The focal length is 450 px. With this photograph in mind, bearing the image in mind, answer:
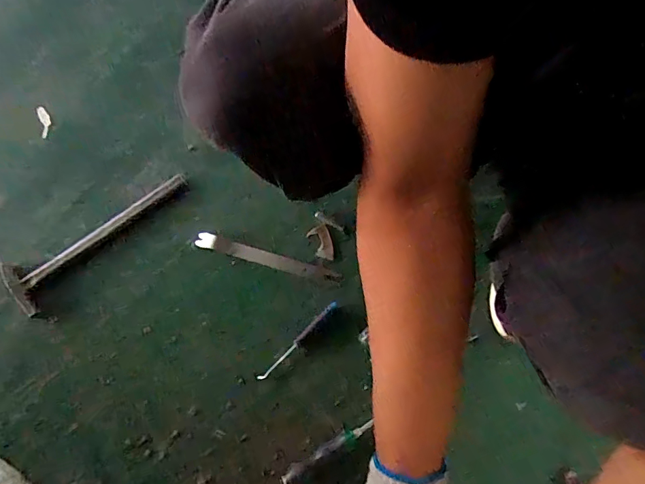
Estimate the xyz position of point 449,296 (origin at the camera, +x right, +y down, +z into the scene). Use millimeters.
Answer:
(105, 45, 373)

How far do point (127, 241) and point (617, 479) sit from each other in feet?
2.18

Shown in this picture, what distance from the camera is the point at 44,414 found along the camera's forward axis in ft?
2.15

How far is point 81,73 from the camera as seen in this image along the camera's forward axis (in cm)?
72.6

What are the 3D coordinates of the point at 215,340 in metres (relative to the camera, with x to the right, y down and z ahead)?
(-0.164, 0.151, 0.684)

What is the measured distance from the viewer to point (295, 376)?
2.209ft

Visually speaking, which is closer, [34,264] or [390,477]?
[390,477]

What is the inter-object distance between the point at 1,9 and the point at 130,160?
1.307 feet

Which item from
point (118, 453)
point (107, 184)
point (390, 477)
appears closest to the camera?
point (390, 477)

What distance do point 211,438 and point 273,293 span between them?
8.97 inches

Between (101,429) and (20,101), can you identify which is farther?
(20,101)

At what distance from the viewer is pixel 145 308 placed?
68.9cm

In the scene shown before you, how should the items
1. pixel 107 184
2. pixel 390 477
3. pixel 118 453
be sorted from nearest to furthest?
pixel 390 477 < pixel 118 453 < pixel 107 184

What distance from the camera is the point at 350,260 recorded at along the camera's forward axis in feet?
2.28

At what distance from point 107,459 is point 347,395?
358 millimetres

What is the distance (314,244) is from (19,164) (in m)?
0.49

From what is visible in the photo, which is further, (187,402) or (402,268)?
(187,402)

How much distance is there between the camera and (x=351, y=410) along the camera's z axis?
2.171ft

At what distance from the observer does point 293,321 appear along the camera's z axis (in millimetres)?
689

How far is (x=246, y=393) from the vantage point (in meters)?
0.67

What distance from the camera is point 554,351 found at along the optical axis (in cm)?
36.2

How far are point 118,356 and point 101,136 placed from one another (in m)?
0.37

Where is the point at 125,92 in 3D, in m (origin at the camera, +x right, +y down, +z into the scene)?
(-0.330, -0.251, 0.750)
